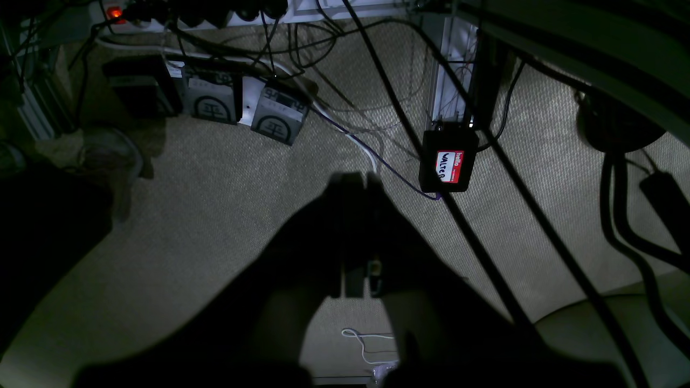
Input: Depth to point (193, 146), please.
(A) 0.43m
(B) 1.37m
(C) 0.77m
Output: A
